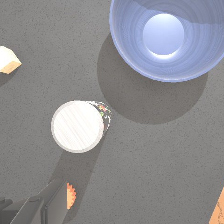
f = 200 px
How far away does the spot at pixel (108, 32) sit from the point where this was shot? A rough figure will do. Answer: 32 centimeters.
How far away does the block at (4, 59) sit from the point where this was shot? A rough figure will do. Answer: 31 centimeters.
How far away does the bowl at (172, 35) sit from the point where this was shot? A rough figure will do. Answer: 31 centimeters.
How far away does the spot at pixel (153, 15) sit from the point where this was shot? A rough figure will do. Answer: 31 centimeters.
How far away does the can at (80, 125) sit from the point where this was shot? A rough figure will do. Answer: 20 centimeters.
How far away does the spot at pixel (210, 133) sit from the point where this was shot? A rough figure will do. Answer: 32 centimeters.
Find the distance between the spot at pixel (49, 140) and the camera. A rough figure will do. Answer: 34 centimeters.
